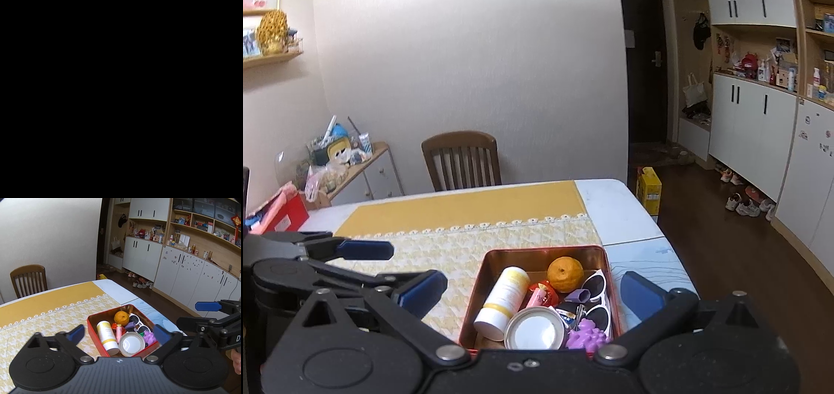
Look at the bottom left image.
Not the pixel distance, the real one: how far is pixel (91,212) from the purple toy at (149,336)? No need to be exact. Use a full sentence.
Going straight from pixel (91,212) to the purple toy at (149,336) covers 1352 mm.

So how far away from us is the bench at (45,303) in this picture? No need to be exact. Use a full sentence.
From the lens, the bench at (45,303) is about 447 mm away.

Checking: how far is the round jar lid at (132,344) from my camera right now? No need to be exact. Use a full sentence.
From the viewpoint of this photo, the round jar lid at (132,344) is 304 mm away.

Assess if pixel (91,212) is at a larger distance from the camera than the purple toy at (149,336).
yes

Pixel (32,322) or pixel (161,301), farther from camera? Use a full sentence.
In this photo, of pixel (32,322) and pixel (161,301), the more distant one is pixel (161,301).

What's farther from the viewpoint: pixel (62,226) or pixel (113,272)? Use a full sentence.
Of the pair pixel (62,226) and pixel (113,272), the one farther out is pixel (113,272).

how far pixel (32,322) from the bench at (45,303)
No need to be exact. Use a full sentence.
Going straight from pixel (32,322) to the bench at (45,303) covers 126 mm.

